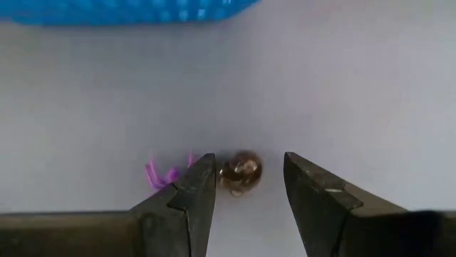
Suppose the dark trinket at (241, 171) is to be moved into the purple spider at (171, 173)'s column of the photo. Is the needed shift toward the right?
no
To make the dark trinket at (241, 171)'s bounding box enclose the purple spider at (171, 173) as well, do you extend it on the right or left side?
left
